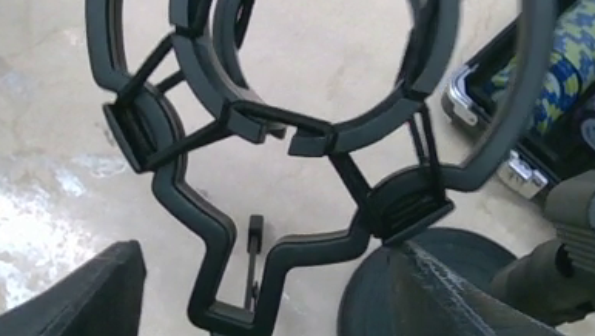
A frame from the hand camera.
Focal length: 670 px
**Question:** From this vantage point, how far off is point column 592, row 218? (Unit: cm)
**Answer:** 13.6cm

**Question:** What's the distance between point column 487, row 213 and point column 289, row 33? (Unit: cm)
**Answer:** 15.8cm

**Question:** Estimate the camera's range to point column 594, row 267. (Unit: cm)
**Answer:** 14.6cm

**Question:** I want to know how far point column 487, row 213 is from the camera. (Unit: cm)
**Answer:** 37.3cm

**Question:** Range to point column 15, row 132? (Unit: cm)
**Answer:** 38.2cm

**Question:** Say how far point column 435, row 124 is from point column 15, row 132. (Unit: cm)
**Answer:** 24.3cm

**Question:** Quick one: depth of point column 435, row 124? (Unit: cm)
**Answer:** 39.0cm

